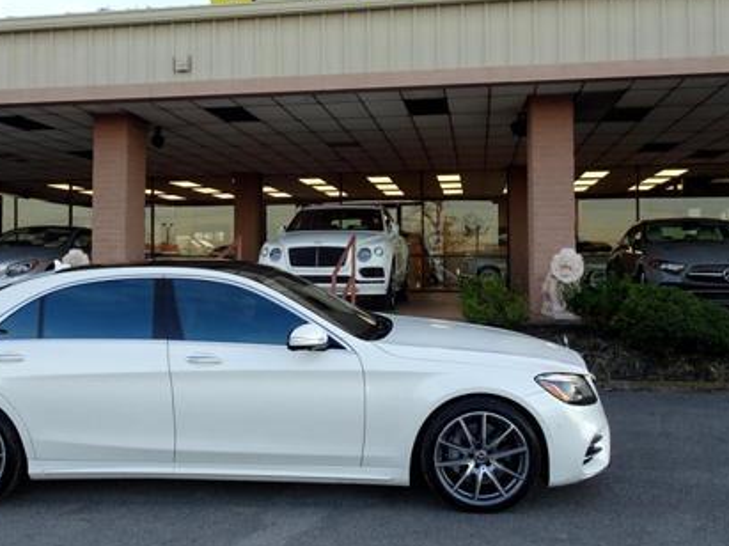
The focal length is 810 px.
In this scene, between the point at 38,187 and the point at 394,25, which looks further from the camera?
the point at 38,187

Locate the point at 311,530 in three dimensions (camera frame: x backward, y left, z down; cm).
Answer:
(-439, 29, 138)

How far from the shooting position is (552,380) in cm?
474

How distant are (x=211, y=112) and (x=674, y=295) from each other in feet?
24.6

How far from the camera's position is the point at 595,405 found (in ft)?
15.9

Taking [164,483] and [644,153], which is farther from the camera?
[644,153]

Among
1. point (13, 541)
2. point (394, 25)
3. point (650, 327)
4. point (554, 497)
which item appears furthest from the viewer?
point (394, 25)

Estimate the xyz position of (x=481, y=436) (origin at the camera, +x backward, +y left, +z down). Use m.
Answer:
(-4.67, -0.66, 0.92)

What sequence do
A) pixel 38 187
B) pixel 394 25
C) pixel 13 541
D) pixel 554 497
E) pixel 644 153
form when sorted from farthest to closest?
pixel 38 187
pixel 644 153
pixel 394 25
pixel 554 497
pixel 13 541

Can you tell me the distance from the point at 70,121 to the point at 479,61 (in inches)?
277

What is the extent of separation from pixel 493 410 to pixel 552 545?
77 centimetres

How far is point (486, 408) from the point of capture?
4656 mm

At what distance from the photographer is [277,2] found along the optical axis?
11.0 metres

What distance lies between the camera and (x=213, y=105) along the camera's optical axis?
12287 mm

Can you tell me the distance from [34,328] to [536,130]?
871 cm

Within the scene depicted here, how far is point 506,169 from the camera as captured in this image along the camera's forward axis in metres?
21.6

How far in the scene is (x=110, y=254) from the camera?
1250 centimetres

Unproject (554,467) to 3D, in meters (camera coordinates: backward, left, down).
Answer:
(-4.66, -1.06, 1.08)

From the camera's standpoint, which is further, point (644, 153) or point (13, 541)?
point (644, 153)

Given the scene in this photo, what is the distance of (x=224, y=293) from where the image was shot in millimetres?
4866

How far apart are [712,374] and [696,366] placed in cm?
18

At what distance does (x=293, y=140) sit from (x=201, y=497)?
11.9m

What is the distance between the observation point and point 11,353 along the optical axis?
4787 mm
